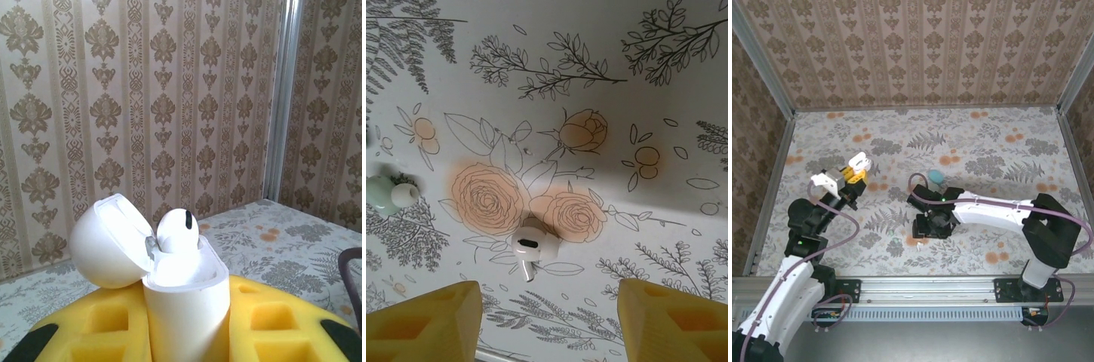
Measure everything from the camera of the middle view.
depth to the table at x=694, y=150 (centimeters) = 11
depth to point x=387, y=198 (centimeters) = 14
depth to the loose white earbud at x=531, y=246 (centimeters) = 13
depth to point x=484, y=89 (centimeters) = 12
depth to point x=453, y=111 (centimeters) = 13
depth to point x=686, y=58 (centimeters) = 10
